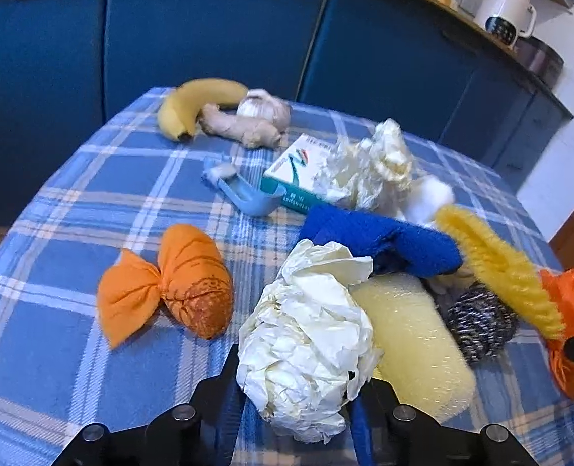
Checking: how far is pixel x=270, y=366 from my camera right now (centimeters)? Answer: 8.9 centimeters
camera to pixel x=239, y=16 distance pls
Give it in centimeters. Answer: 44.1 centimeters
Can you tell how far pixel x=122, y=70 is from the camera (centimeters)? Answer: 43.3 centimeters
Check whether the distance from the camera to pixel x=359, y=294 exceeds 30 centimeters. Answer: No
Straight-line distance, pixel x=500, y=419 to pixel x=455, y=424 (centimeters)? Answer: 3.8 centimeters
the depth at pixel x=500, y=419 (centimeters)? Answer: 12.7 centimeters
